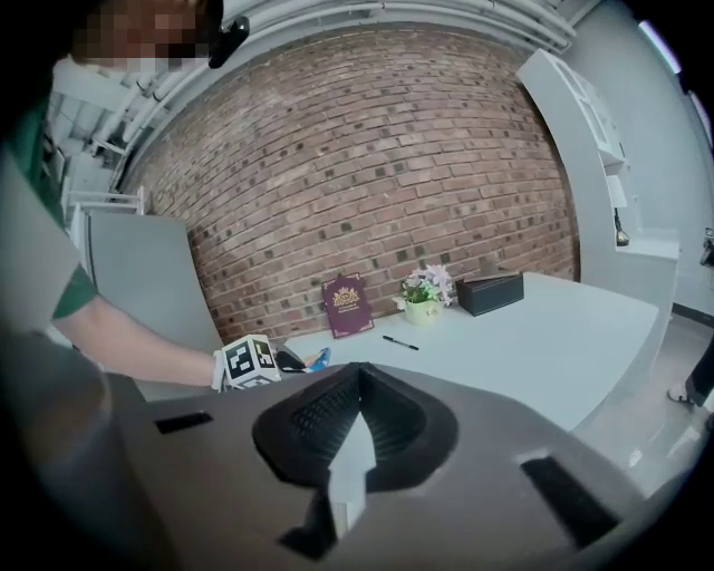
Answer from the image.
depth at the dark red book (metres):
0.608
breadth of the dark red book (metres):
0.159
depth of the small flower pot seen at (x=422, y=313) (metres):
0.526
